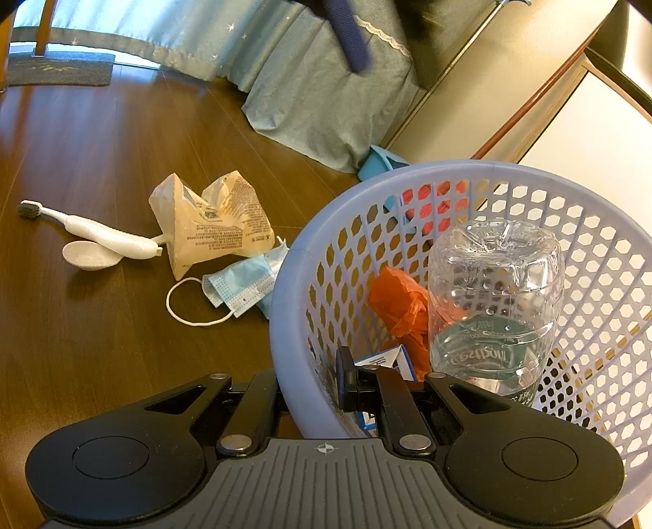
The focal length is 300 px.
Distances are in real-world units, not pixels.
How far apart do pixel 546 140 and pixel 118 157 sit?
672mm

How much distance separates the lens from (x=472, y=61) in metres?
0.686

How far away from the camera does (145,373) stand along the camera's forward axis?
0.185 metres

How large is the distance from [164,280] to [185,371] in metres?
0.089

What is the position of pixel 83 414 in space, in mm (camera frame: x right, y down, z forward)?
(-147, 81, 138)

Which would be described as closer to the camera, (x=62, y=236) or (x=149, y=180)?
(x=62, y=236)

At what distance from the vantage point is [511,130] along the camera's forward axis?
64.4cm

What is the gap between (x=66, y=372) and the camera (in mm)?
147

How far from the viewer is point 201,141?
0.471 metres

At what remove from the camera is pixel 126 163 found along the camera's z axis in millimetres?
325

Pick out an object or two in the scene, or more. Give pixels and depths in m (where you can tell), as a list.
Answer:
- basket (285, 293)
- floor (102, 143): 0.324 m
- mask (241, 289): 0.272 m

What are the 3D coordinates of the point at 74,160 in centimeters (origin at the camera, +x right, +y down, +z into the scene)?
(-30.5, -15.3, 27.1)

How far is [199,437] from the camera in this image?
0.201 ft

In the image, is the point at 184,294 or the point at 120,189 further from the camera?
the point at 120,189

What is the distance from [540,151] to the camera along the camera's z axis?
40.2 cm

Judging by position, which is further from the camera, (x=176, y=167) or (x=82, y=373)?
(x=176, y=167)

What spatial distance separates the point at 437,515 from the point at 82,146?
482mm

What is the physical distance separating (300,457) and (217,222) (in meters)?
0.228
